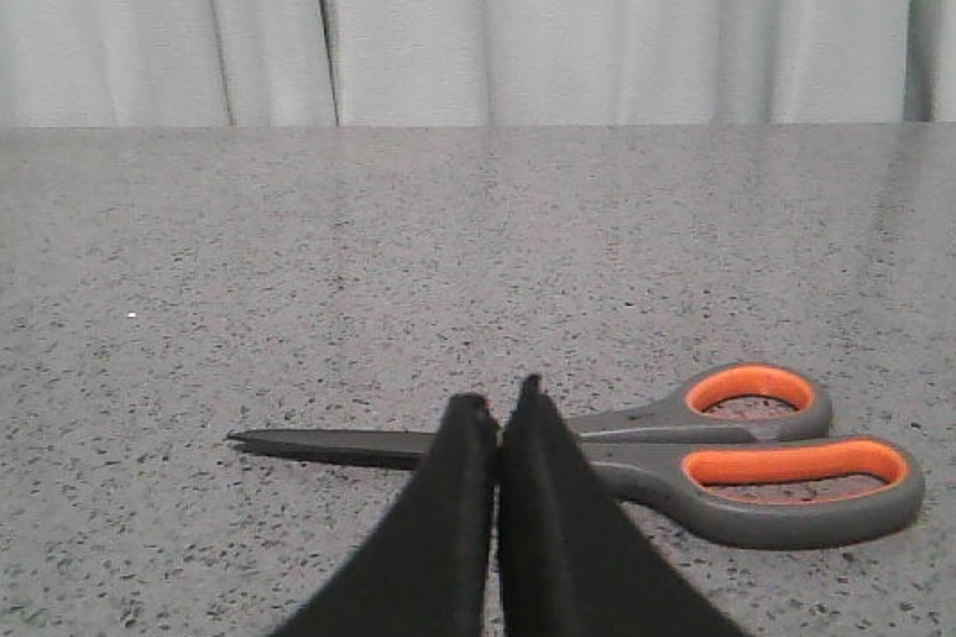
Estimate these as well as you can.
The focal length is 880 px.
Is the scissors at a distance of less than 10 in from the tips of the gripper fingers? yes
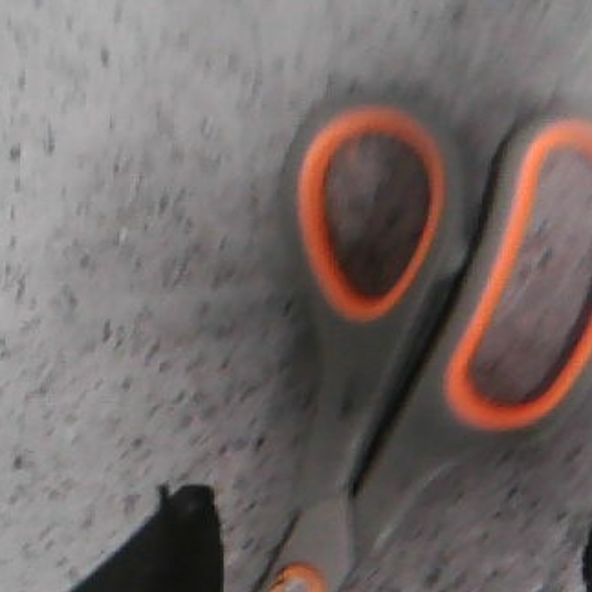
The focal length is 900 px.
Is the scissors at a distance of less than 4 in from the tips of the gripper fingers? yes
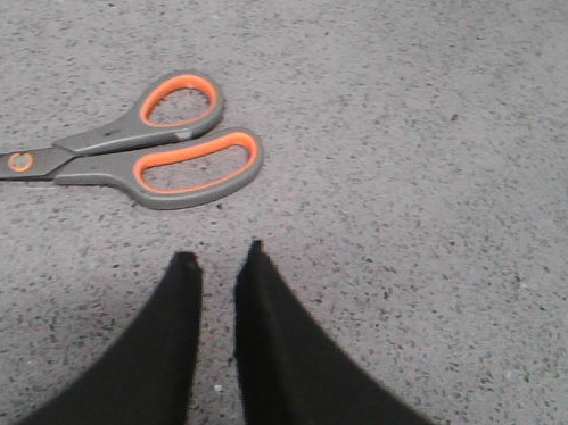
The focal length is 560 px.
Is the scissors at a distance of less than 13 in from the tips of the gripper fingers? yes
